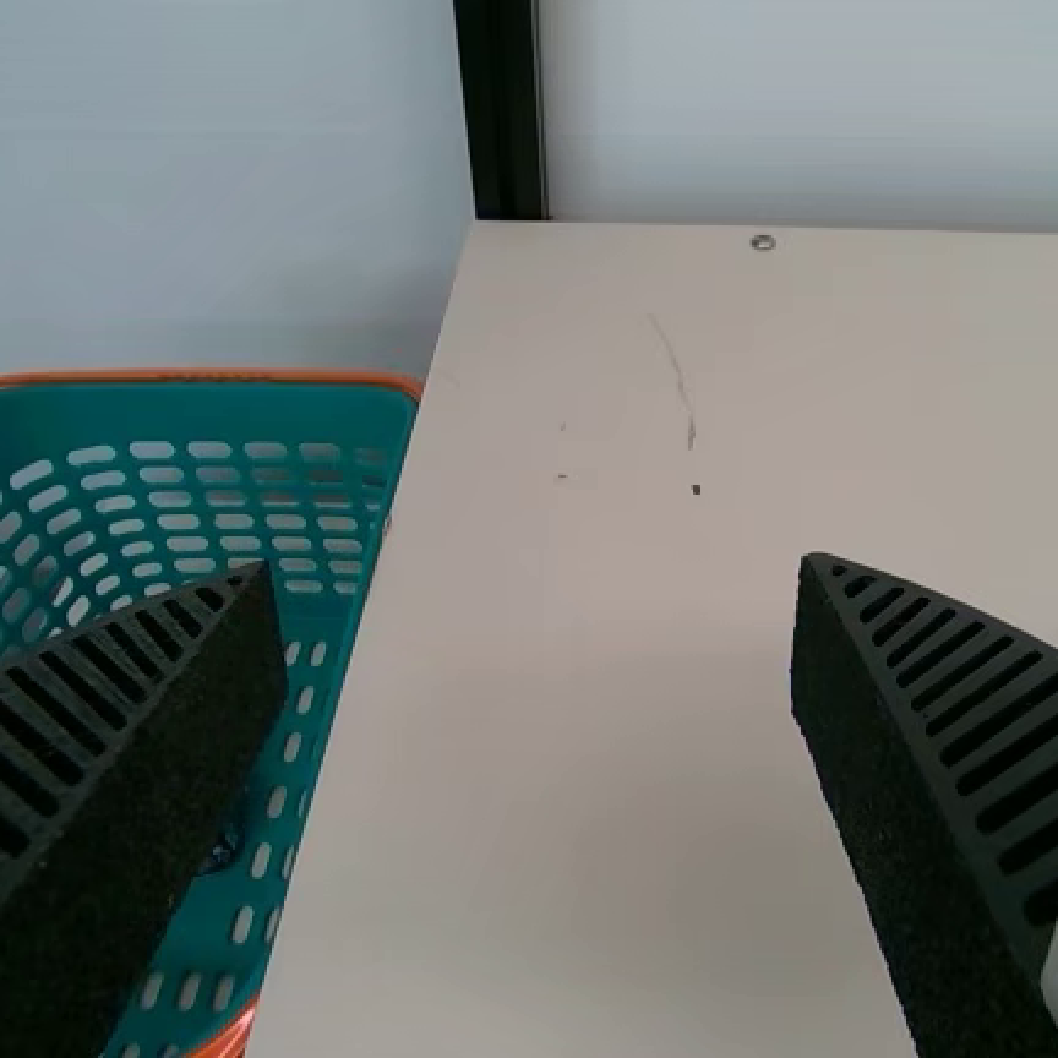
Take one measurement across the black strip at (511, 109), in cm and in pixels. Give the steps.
Actual size ≈ 4.0 cm
Edges: (466, 111), (540, 108)
Size in the image = sqrt((540 - 466)^2 + (111 - 108)^2) = 74 px
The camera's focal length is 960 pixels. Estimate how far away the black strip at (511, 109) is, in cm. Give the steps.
Depth = focal length * actual size / size in the image = 960 * 4.0 / 74 = 51.9 cm
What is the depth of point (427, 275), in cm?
64.2
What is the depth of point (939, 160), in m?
0.566
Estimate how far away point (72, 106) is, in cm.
57.4
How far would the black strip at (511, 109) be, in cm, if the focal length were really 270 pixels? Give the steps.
Depth = focal length * actual size / size in the image = 270 * 4.0 / 74 = 14.6 cm
